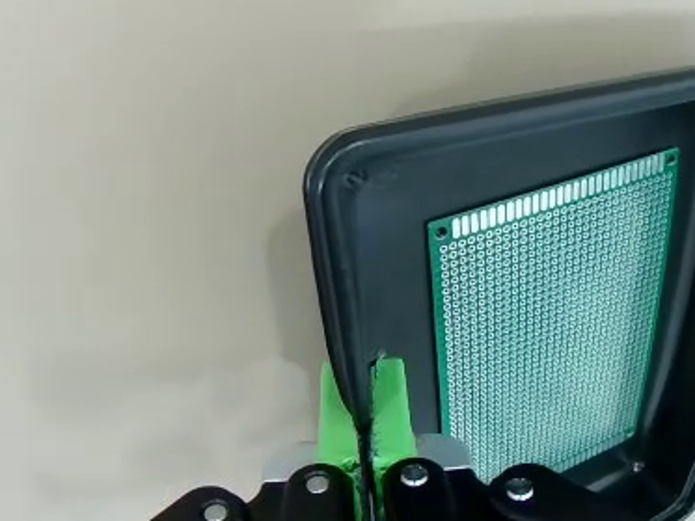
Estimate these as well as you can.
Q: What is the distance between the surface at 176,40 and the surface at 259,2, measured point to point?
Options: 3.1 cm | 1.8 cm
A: 1.8 cm
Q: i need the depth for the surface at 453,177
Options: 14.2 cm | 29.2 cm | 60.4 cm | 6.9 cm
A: 14.2 cm
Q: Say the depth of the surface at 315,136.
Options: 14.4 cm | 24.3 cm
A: 14.4 cm
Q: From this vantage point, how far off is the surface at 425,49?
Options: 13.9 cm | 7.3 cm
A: 13.9 cm
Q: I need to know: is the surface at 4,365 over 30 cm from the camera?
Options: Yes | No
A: No
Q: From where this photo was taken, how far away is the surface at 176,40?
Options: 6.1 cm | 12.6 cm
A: 12.6 cm
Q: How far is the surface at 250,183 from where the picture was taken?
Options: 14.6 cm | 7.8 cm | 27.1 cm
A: 14.6 cm
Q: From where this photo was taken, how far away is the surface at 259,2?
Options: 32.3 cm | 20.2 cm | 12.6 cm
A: 12.6 cm
